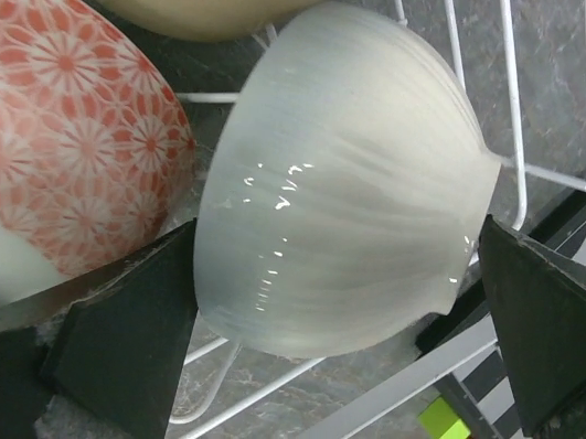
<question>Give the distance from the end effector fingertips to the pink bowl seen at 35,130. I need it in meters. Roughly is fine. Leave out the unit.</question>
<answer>0.09</answer>
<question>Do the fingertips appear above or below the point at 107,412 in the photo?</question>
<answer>above</answer>
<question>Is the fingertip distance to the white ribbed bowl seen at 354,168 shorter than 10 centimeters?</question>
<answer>yes</answer>
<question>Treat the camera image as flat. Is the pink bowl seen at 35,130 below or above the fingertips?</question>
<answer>above</answer>
